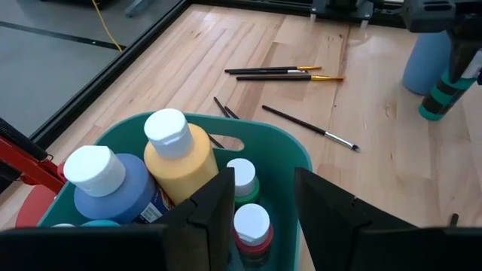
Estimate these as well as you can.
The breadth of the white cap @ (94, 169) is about 3.4 centimetres.
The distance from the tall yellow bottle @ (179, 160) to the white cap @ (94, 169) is 5.1 centimetres.
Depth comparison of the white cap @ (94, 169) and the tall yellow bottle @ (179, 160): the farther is the tall yellow bottle.
